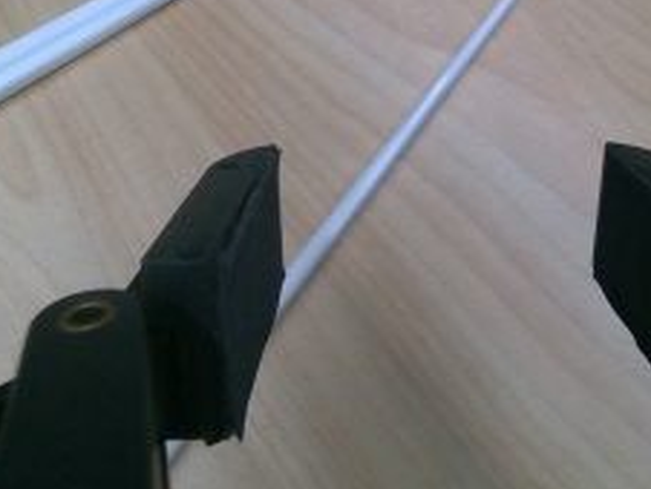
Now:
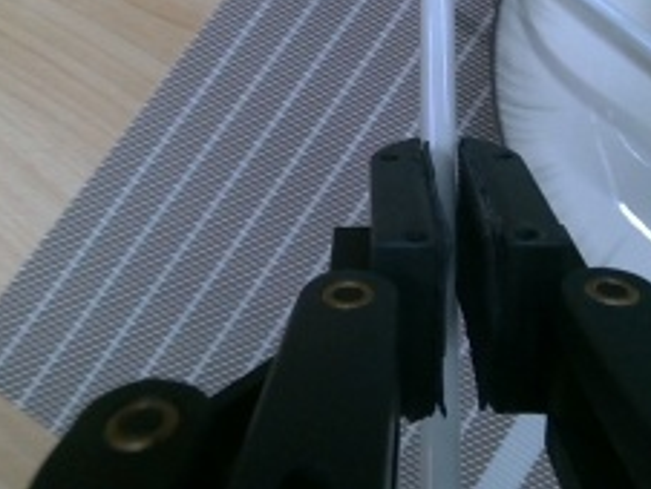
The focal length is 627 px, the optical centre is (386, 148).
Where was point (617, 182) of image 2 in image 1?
out of view
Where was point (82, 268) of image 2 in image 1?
out of view
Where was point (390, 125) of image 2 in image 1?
out of view
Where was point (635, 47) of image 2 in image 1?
out of view
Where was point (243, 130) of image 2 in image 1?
out of view
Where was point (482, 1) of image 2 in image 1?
out of view
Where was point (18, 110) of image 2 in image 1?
out of view
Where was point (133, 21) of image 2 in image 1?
out of view
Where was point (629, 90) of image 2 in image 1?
out of view
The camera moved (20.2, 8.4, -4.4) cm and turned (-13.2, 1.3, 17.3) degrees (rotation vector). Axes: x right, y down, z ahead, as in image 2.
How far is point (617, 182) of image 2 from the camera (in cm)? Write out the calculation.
In image 1: out of view, so can't triangulate
Depth ≈ 19.5 cm
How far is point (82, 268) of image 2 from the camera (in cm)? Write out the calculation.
In image 1: out of view, so can't triangulate
Depth ≈ 19.3 cm
